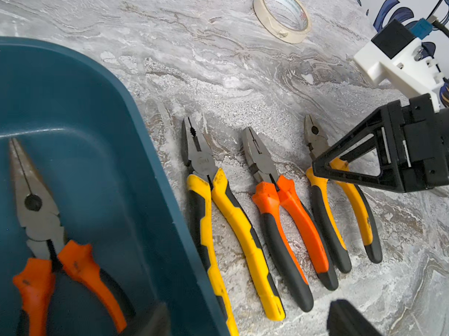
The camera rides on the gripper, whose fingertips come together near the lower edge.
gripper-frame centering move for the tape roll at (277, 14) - Right 4.4 cm and up 12.5 cm
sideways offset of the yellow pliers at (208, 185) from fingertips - Left 3.3 cm
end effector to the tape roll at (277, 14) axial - 38.0 cm
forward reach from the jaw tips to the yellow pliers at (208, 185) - 11.4 cm
